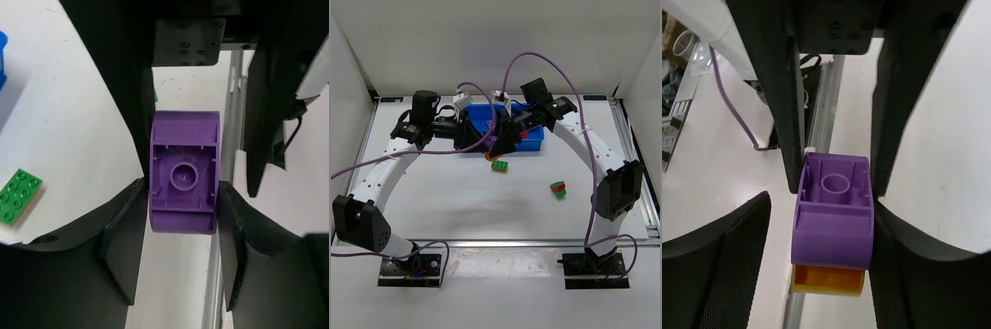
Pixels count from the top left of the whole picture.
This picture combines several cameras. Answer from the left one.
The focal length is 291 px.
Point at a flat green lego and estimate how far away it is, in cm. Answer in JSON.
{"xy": [12, 196], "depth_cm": 34.1}
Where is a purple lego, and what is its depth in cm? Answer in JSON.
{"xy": [183, 172], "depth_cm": 14.2}
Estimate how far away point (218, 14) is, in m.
0.13
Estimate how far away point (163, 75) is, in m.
0.56
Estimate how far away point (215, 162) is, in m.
0.14
